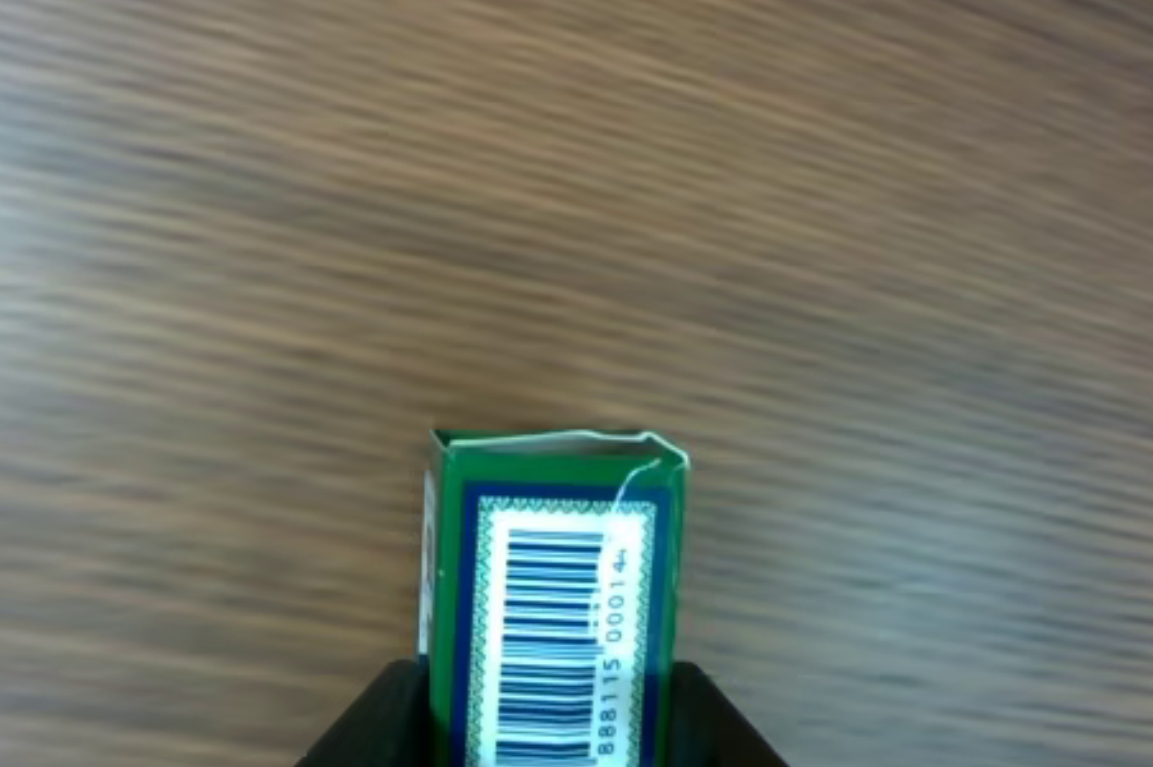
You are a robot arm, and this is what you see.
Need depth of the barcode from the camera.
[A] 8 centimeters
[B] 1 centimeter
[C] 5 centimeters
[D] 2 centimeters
[A] 8 centimeters
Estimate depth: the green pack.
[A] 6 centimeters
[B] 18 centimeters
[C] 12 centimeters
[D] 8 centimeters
[D] 8 centimeters
